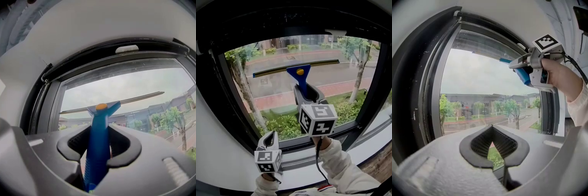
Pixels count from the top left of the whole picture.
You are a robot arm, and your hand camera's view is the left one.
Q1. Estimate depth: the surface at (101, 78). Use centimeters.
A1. 25 centimeters

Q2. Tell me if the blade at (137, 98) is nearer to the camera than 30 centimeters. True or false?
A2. true

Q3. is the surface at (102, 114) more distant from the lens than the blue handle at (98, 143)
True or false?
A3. true

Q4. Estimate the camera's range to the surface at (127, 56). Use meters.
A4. 0.20 meters

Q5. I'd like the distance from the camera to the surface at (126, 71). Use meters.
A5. 0.21 meters

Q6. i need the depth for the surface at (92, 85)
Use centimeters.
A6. 25 centimeters

